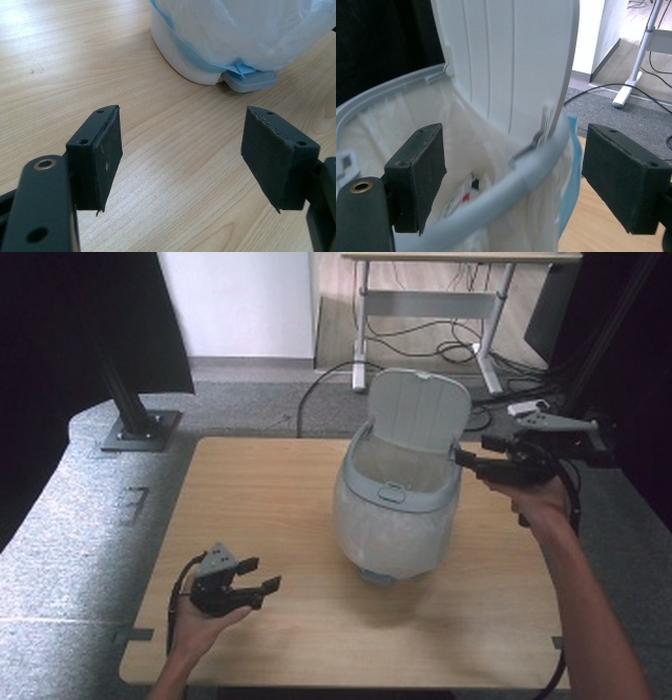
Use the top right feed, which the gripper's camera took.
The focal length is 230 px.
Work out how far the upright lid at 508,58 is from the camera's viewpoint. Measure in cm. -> About 16.4 cm from the camera.
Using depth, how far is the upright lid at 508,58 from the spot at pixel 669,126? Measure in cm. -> Approximately 153.2 cm.
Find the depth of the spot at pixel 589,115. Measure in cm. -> 149.2 cm, roughly.
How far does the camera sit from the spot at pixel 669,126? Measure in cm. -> Maybe 136.0 cm.
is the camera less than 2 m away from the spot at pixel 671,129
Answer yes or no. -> Yes.
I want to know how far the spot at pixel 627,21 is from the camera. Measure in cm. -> I'd say 261.4 cm.
